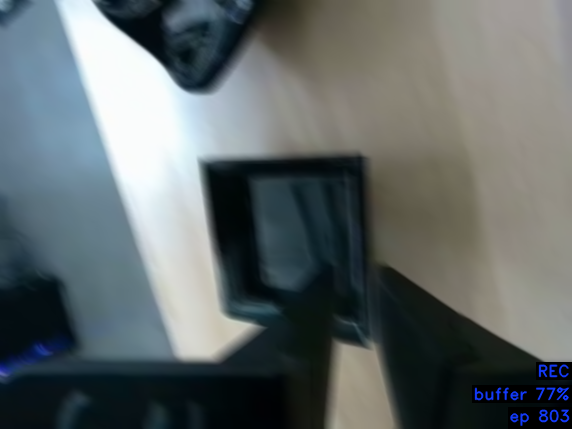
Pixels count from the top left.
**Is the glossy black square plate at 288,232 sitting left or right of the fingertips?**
left

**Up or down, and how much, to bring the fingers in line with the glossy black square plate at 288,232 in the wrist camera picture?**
0.4 cm up

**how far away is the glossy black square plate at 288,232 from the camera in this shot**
~13.5 cm

